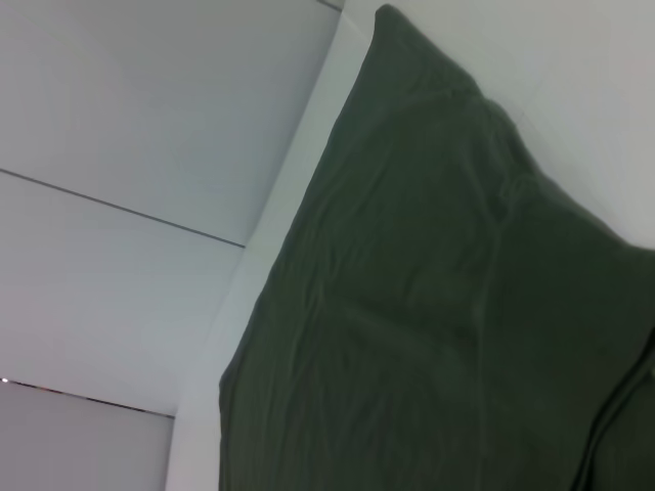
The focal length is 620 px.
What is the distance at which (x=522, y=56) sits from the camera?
358mm

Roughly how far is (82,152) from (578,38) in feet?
2.56

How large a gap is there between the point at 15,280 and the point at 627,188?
3.230 ft

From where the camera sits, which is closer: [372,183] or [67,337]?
[372,183]

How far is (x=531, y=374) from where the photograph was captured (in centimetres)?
24.6

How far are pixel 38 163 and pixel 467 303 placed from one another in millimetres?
791

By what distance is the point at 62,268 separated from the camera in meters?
1.00

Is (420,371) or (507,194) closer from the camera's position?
(507,194)

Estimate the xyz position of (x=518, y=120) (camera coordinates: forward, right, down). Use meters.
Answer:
(0.341, 0.101, -0.070)

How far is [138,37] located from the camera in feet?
2.78

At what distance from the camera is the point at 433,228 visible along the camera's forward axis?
1.270 feet

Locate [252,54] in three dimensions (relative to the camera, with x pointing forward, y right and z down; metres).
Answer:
(0.879, -0.114, -0.273)

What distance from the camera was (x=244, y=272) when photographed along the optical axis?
3.198 ft

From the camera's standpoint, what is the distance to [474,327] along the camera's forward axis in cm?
30.5

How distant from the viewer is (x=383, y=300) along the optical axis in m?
0.43

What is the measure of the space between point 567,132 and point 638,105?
0.04 metres

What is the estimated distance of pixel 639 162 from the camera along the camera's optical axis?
0.25m

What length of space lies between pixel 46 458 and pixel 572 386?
1.00m

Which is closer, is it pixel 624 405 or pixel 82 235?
pixel 624 405

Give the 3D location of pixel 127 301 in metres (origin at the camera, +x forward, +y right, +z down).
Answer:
(1.054, -0.348, 0.090)

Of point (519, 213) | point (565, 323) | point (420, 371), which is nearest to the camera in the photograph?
point (565, 323)

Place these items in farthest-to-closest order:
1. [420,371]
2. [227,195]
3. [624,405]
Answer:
[227,195] → [420,371] → [624,405]

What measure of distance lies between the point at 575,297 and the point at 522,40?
0.614 feet
